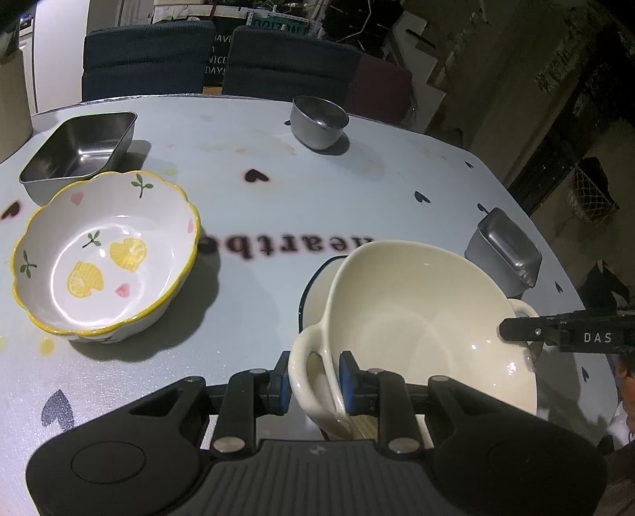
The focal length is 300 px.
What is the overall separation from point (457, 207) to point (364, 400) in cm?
41.9

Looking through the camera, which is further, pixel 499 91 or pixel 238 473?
pixel 499 91

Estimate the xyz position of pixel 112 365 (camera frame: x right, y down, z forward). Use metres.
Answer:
(-0.135, 0.050, 0.158)

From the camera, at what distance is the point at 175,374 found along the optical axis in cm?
17.2

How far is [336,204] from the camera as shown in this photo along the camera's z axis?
321mm

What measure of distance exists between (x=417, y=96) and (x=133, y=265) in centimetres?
236.9

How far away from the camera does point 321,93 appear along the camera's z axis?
0.761m

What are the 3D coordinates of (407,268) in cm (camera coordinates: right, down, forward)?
(6.4, -1.6, 20.5)

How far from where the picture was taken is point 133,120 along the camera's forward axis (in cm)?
23.7

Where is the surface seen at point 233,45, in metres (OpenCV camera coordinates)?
(-0.219, -0.644, 0.560)

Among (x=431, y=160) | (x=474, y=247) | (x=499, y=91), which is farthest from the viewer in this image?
(x=499, y=91)

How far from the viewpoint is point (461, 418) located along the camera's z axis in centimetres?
6.7

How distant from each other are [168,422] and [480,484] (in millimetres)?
73

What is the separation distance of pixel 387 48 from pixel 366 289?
2067 millimetres

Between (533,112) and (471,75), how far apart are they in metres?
0.639

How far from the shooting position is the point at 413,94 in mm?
1799

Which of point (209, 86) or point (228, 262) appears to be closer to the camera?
point (228, 262)

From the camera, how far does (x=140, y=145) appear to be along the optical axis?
28.5 centimetres

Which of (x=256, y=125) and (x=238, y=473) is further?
(x=256, y=125)

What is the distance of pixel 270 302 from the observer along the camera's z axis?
226 millimetres

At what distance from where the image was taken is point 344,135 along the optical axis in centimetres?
43.8

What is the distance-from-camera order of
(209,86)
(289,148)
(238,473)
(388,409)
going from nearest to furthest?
(238,473) < (388,409) < (289,148) < (209,86)

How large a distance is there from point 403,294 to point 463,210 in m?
0.304
